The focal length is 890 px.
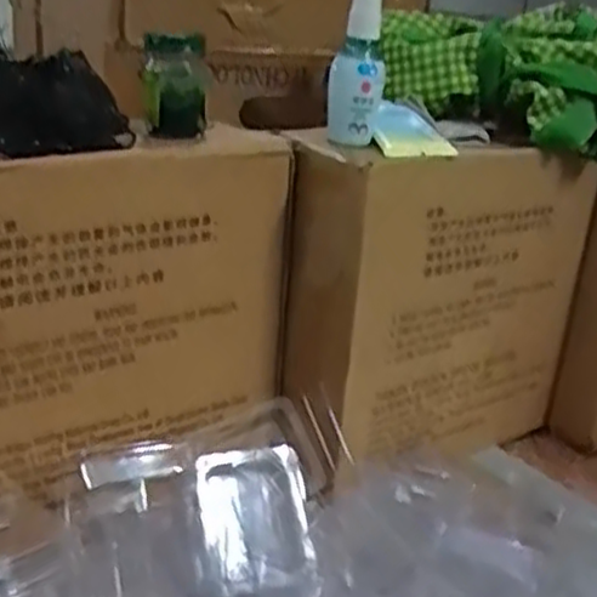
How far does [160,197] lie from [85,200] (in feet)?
0.180

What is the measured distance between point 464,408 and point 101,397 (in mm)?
325

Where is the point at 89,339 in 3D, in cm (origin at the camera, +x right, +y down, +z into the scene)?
(-13.6, 2.6, 58.0)

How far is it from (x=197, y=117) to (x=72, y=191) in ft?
0.417

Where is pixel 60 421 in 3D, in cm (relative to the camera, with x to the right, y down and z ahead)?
(-15.6, 8.0, 58.2)

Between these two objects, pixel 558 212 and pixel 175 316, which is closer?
pixel 175 316

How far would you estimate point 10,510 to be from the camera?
1.885 feet

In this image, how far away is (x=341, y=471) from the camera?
0.670m

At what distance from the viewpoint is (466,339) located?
2.401 ft

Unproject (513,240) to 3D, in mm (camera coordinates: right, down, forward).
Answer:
(175, -47, 723)

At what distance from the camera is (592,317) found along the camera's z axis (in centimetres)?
79.7

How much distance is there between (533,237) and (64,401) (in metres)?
0.397

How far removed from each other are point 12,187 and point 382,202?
247 millimetres

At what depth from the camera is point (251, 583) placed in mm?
576

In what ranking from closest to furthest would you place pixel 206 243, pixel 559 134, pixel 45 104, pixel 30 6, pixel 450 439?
pixel 45 104 < pixel 206 243 < pixel 559 134 < pixel 450 439 < pixel 30 6

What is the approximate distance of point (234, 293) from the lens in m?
0.648

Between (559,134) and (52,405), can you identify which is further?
(559,134)

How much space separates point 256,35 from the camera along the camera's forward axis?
2.718 feet

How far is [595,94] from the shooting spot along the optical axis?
2.290 feet

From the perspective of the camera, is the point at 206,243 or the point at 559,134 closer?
the point at 206,243

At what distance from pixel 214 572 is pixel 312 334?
0.184 m

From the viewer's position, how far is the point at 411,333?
67.6 centimetres

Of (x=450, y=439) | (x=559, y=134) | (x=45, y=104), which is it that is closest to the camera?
(x=45, y=104)
